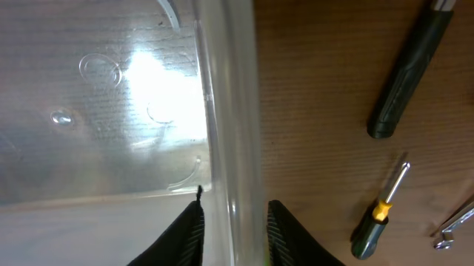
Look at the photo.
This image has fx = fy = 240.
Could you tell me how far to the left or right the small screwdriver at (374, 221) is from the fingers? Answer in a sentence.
Lining my fingers up with the small screwdriver at (374, 221) takes a sideways move of 13.5 centimetres right.
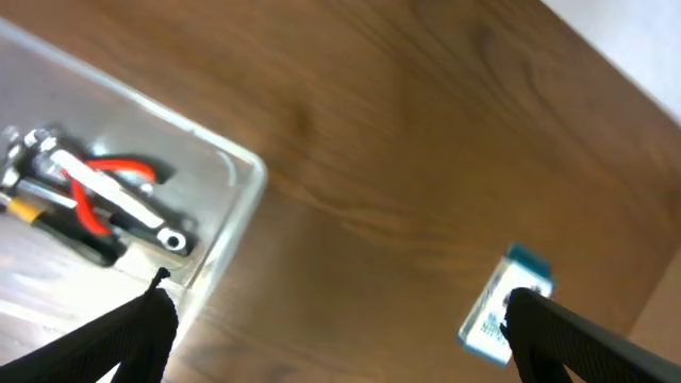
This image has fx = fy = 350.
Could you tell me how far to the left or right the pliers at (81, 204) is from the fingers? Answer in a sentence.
Lining my fingers up with the pliers at (81, 204) takes a sideways move of 24.3 centimetres left.
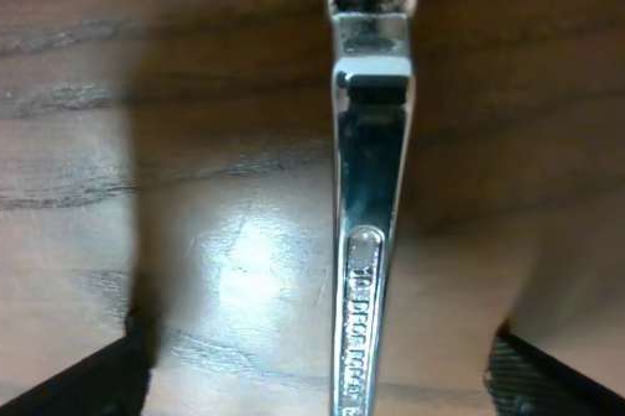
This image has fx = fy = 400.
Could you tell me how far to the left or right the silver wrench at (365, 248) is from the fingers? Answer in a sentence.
Lining my fingers up with the silver wrench at (365, 248) takes a sideways move of 0.9 centimetres right.
